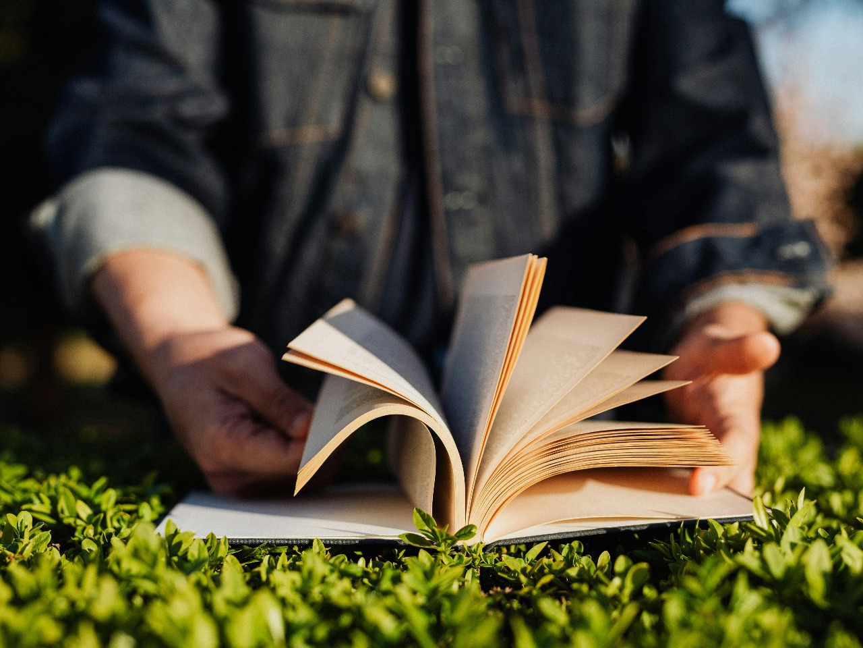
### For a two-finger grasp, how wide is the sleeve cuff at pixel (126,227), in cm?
13 cm.

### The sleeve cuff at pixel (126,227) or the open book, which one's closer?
The open book.

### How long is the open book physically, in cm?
24 cm.

